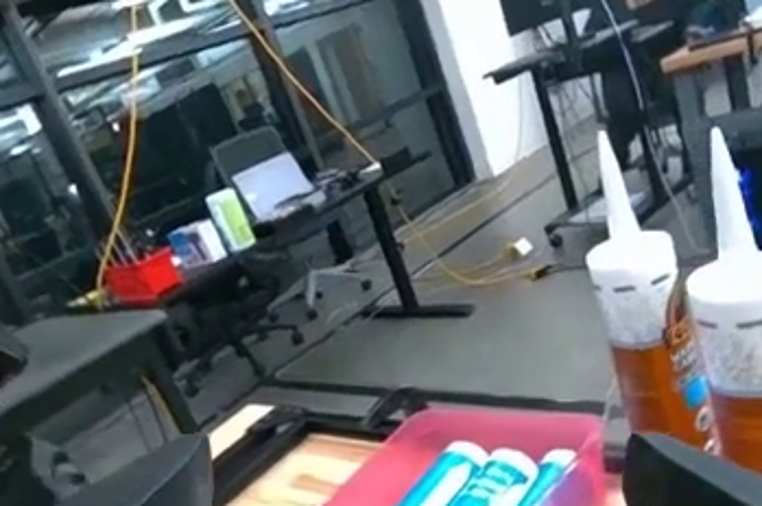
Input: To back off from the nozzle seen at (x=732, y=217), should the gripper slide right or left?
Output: left
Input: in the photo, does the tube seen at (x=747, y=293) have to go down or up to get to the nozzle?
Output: up
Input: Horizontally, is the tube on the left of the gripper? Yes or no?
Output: no
